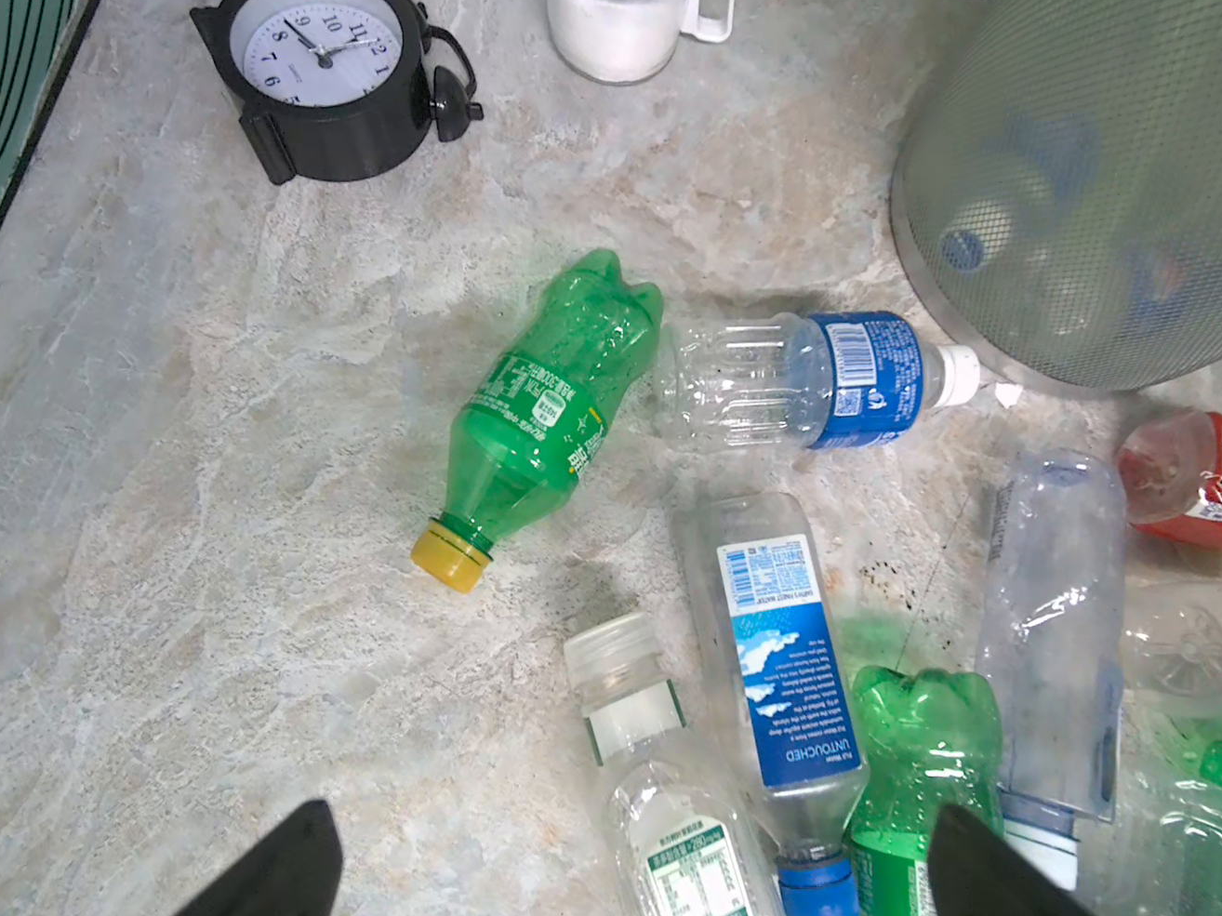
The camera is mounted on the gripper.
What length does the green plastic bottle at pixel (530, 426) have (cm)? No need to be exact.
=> 15 cm
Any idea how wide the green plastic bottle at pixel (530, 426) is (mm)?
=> 55 mm
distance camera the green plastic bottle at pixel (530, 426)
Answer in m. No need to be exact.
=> 0.26 m
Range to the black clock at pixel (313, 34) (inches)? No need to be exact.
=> 13 in
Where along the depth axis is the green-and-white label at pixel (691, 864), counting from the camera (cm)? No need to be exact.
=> 23 cm
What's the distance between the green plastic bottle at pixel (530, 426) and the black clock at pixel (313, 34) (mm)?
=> 246 mm
